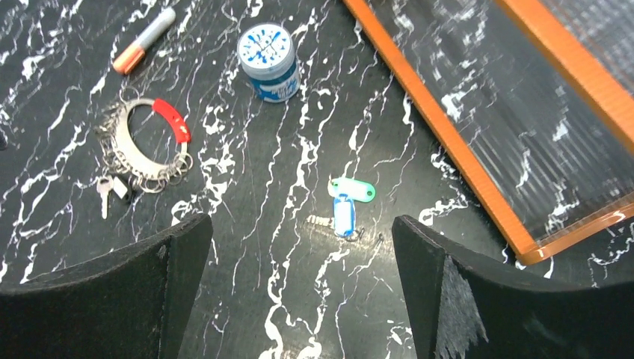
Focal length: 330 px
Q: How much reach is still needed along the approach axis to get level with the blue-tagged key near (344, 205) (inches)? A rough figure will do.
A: roughly 5 inches
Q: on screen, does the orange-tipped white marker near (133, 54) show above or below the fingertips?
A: above
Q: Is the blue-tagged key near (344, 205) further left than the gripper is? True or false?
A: false
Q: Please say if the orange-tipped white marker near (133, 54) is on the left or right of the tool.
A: left
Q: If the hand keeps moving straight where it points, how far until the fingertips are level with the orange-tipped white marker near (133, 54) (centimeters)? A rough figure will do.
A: roughly 34 centimeters
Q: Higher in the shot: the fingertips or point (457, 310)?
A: the fingertips
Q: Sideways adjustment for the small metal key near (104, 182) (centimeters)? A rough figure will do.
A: left by 26 centimeters
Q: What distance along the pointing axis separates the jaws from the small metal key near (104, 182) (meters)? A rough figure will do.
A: roughly 0.18 meters
